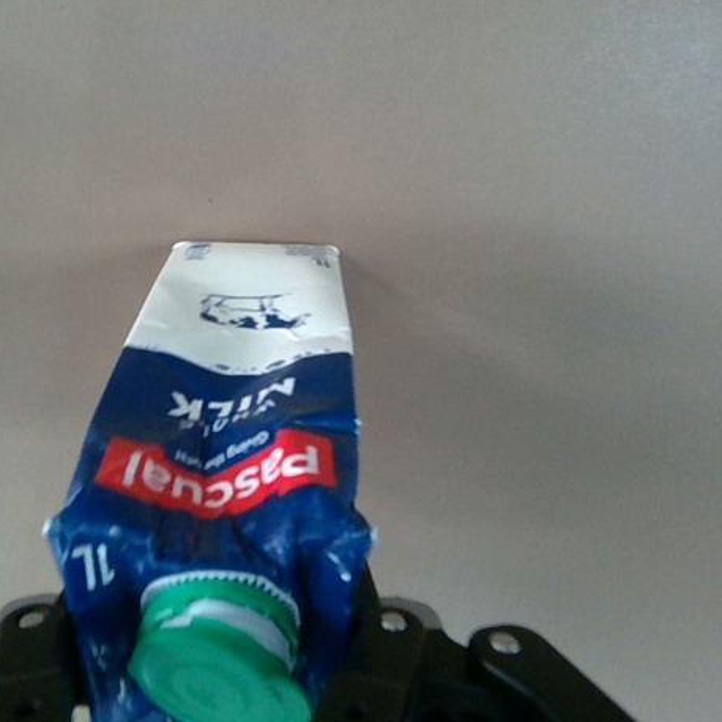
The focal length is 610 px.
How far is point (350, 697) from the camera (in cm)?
8.8
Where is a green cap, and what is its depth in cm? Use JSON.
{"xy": [213, 659], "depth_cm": 10.3}
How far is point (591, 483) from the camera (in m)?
0.327
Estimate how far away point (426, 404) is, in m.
0.308
